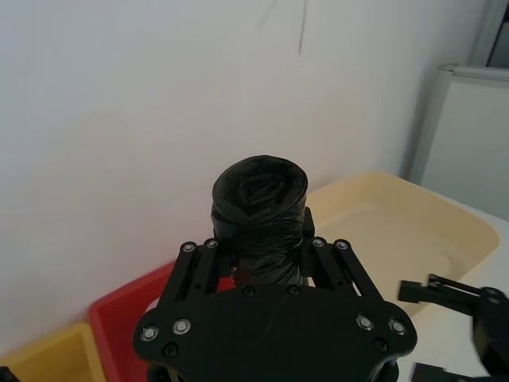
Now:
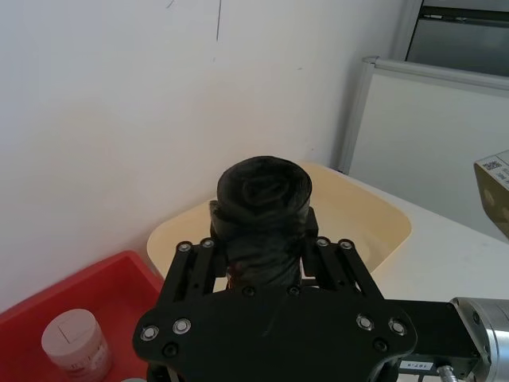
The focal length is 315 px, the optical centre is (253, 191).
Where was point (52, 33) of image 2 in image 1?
[168, 58]
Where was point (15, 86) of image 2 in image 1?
[139, 102]
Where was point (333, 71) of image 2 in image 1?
[407, 80]
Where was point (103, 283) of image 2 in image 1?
hidden
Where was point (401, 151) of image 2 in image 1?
[482, 162]
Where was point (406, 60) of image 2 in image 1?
[487, 65]
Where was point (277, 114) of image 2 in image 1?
[350, 125]
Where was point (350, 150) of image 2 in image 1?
[423, 160]
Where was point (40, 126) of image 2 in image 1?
[153, 135]
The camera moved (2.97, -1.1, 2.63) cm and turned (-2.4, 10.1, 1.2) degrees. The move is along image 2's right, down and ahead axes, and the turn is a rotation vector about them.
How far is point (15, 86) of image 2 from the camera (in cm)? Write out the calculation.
Match in image 1: (139, 102)
Lens distortion: small
With the camera's turn undone = (139, 102) rotated by (2.4, -10.1, -1.2) degrees = (67, 82)
Disparity in x = 67 - 15 = 52 px
Pixels from centre = 67 - 253 = -186 px
Depth = (focal length · move right - pixels from centre · move ahead) / disparity = (315 · 2.97 - (-186) · 2.63) / 52 = (935.55 - (-489.18)) / 52 = 1424.73 / 52 = 27.4 cm
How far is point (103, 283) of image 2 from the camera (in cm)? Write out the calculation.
Match in image 1: hidden, so can't triangulate
Depth by eye ≈ 40.5 cm
